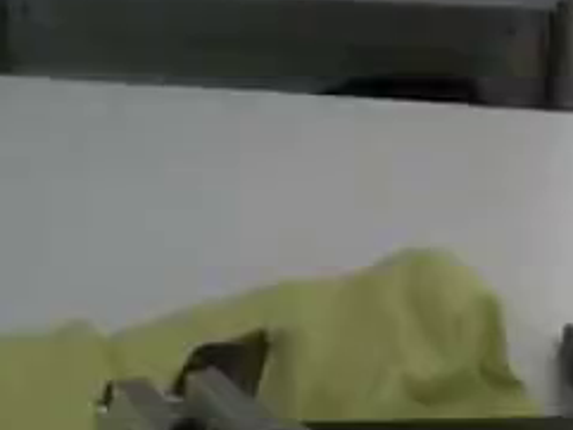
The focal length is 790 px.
<question>Tell which is farther away: point [336, 48] or point [512, 288].</question>
<answer>point [336, 48]</answer>
<question>camera to point [284, 72] distance pls</question>
<answer>49.3 inches</answer>
<question>In this picture, how far from the camera is point [115, 55]?</question>
<answer>52.0 inches</answer>
<question>Identify the one closer to the camera: point [22, 105] or point [17, 324].</question>
<answer>point [17, 324]</answer>
<question>Please tell me the depth of point [462, 62] as seen from the camera.</question>
<answer>46.0 inches</answer>
